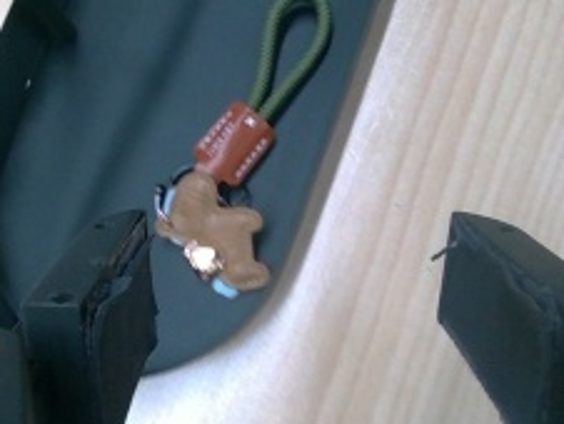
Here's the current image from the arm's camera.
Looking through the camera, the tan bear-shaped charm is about 9 inches away.
